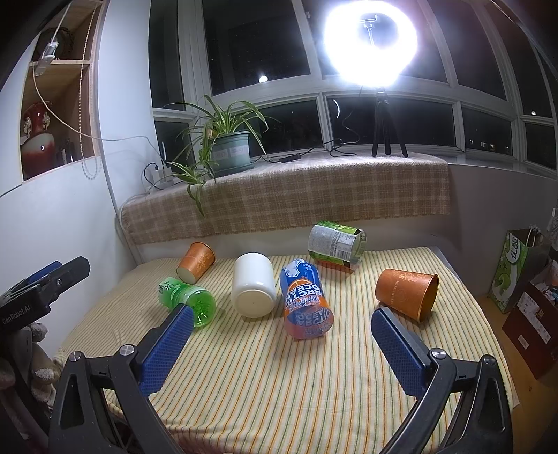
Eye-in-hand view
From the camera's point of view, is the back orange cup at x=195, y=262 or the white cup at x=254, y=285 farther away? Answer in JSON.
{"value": "back orange cup"}
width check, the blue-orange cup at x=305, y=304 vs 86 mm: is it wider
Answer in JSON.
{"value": false}
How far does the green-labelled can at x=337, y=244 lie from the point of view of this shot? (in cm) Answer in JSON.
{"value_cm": 38.5}
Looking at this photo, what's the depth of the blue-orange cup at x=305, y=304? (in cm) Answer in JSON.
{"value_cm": 25.7}
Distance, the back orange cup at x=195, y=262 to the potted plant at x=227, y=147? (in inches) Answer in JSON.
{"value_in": 13.0}
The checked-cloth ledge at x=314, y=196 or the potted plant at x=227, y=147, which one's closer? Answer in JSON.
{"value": "checked-cloth ledge"}
